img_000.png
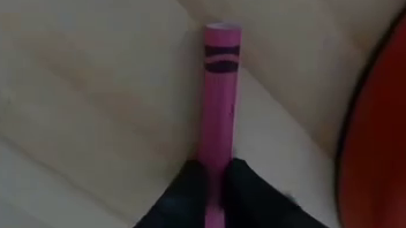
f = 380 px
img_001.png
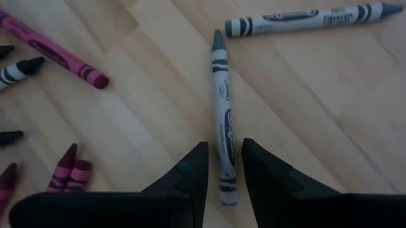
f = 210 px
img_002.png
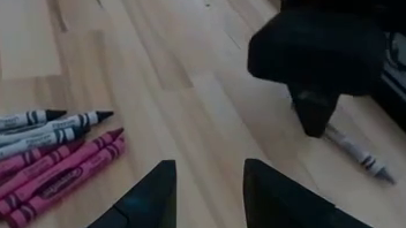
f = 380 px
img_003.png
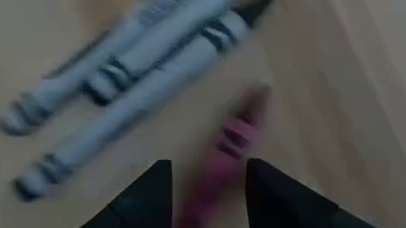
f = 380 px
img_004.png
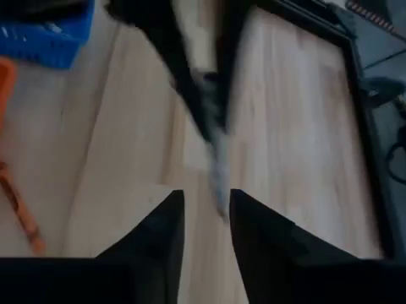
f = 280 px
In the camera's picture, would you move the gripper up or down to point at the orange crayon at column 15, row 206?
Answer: down
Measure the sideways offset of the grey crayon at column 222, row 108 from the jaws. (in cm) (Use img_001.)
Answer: 0.2 left
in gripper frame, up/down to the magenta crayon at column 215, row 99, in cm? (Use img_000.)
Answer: 2.7 up
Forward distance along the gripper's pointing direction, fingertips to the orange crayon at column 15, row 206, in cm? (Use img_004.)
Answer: 8.2
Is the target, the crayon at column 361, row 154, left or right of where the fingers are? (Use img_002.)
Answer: right
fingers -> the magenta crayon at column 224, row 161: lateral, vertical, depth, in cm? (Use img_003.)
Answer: 0.5 right, 0.2 up, 0.4 forward
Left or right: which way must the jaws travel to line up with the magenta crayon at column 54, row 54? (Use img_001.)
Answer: left
